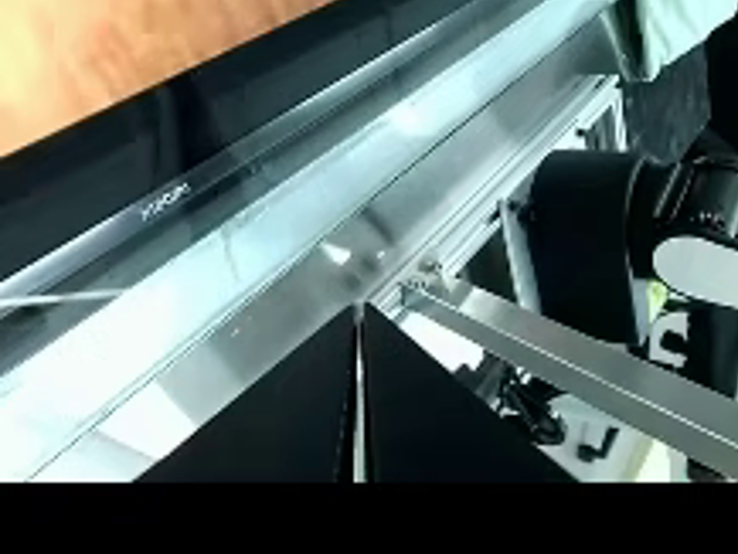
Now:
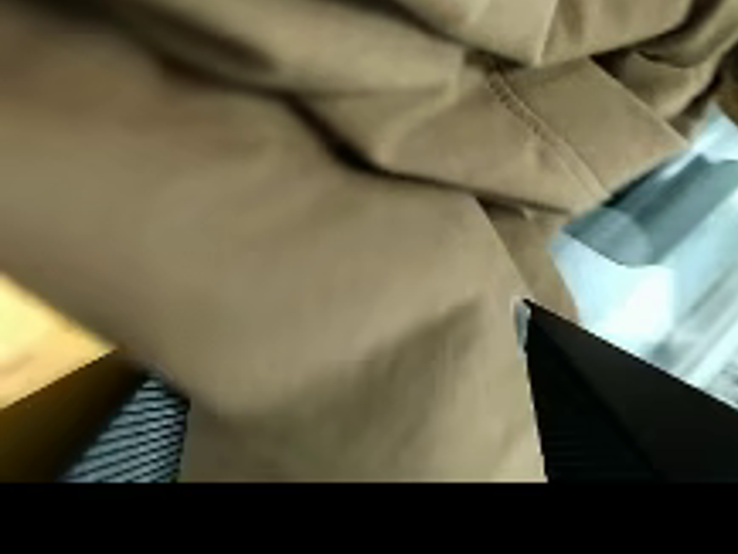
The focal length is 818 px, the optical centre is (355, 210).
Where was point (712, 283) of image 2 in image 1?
[391, 189]
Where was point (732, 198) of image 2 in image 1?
[388, 114]
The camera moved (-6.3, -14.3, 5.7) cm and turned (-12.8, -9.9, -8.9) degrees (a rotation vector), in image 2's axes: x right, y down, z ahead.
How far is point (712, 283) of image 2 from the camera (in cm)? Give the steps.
In image 1: (391, 189)
Lens distortion: small
Corrected for the turn = (391, 189) rotated by (12.8, 9.9, 8.9) degrees = (556, 17)
Shift in y = 17 - 283 = -266 px
Pixels from centre = 17 - 210 = -193 px
Depth = (focal length * move down - pixels from centre * move ahead) / shift = (818 * (-14.3) - (-193) * 5.7) / (-266) = (-11697.4 - (-1100.1)) / (-266) = -10597.3 / (-266) = 39.8 cm
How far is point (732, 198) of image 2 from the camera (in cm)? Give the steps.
In image 1: (388, 114)
Lens distortion: small
Corrected for the turn = (388, 114) rotated by (12.8, 9.9, 8.9) degrees = (569, -66)
Shift in y = -66 - 198 = -264 px
Pixels from centre = -66 - 210 = -276 px
Depth = (focal length * move down - pixels from centre * move ahead) / shift = (818 * (-14.3) - (-276) * 5.7) / (-264) = (-11697.4 - (-1573.2)) / (-264) = -10124.2 / (-264) = 38.3 cm
